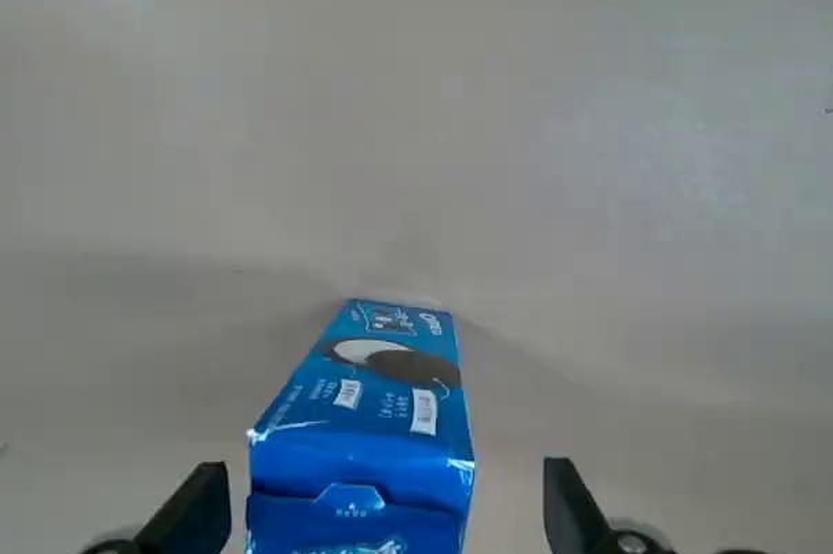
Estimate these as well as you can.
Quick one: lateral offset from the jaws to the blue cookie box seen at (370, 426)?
0.2 inches to the left

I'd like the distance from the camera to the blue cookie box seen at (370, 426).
5.8 inches

